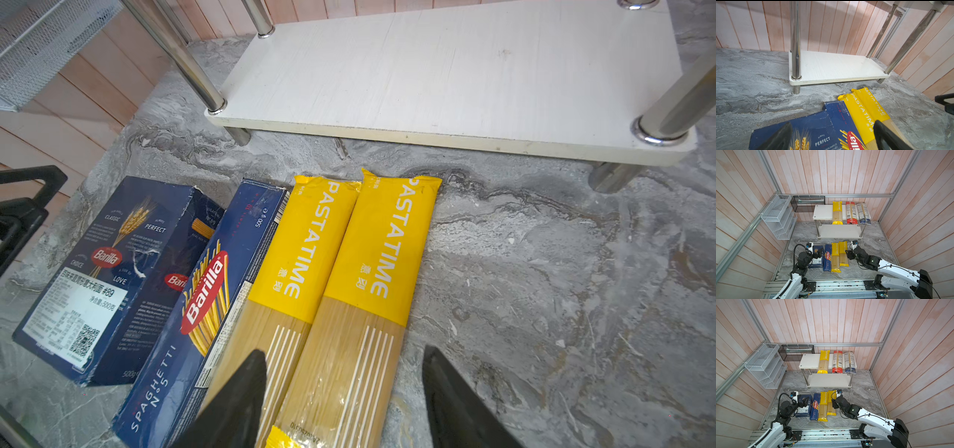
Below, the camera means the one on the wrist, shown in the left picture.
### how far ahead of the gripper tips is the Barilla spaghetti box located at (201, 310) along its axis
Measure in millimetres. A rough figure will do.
126 mm forward.

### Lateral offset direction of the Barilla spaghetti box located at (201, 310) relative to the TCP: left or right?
Left, judging by the image.

